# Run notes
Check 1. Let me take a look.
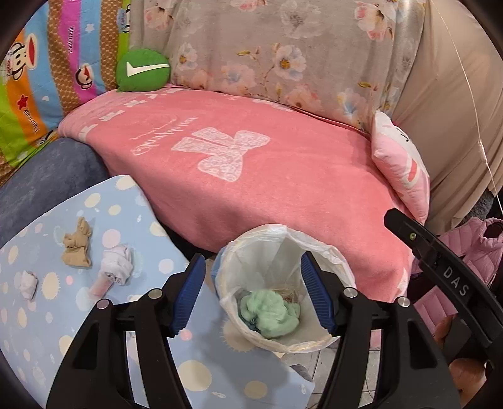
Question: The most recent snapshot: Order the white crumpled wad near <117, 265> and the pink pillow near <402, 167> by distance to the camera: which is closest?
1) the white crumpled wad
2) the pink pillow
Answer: 1

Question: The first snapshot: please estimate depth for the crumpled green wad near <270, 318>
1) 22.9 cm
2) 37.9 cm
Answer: 2

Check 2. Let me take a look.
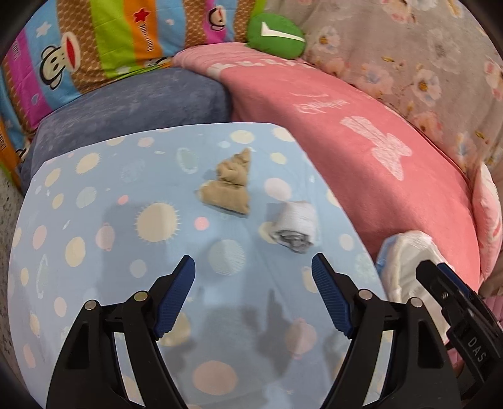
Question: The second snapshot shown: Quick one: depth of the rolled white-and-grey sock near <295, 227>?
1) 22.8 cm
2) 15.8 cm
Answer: 1

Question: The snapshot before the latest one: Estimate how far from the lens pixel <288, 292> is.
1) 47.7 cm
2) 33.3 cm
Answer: 1

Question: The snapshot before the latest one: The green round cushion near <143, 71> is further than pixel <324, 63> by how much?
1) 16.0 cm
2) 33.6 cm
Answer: 1

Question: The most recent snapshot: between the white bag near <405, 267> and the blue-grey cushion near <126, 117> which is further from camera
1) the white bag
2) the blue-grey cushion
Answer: 2

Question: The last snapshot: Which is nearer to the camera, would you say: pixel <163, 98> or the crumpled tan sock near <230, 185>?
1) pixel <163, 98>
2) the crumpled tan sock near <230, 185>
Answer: 2

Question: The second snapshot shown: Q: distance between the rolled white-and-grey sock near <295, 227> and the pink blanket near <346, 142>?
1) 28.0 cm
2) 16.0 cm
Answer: 1

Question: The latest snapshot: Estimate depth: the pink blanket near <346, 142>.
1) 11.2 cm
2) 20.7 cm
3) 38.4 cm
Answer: 3

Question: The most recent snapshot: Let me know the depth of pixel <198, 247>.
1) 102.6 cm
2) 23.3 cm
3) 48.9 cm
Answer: 2

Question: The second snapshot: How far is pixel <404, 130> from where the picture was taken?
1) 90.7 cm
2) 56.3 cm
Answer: 2

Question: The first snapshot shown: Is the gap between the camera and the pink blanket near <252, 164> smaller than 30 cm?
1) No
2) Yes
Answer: 1

